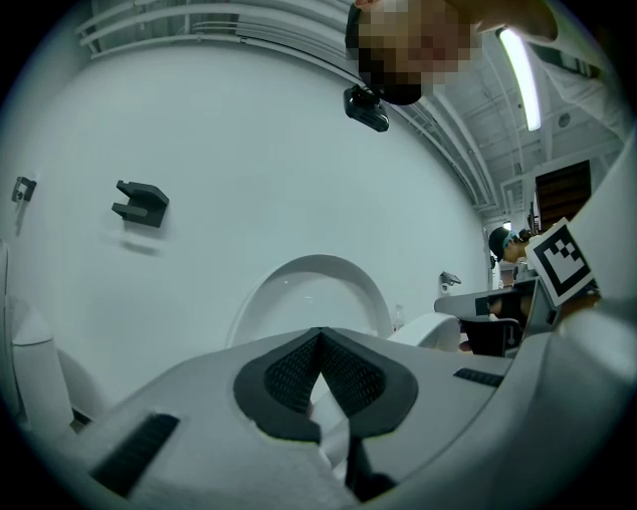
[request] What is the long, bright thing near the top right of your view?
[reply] A ceiling light.
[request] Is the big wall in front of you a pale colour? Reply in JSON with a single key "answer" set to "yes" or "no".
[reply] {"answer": "yes"}
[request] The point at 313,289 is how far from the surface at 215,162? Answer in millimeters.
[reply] Approximately 564mm
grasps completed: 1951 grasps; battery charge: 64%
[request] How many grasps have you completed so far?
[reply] I have completed 1951 grasps so far.
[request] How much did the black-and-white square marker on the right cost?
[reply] I can't tell what the marker cost from a photo.
